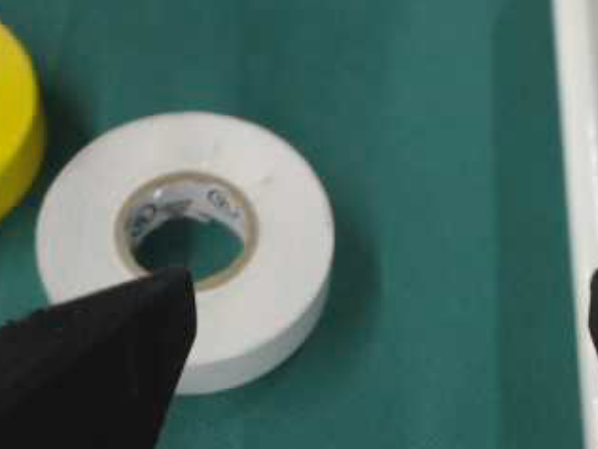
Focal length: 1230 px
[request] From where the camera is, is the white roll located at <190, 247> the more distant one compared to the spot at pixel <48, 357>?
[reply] yes
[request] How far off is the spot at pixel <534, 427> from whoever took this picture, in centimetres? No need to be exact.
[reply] ~31 centimetres
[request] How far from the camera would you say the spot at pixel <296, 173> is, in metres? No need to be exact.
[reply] ~0.33 metres
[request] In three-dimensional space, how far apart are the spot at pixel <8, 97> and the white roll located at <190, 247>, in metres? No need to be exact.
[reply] ~0.06 metres
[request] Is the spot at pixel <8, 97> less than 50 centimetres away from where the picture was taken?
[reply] yes
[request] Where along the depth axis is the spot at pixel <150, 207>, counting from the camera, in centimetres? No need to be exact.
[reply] ~33 centimetres
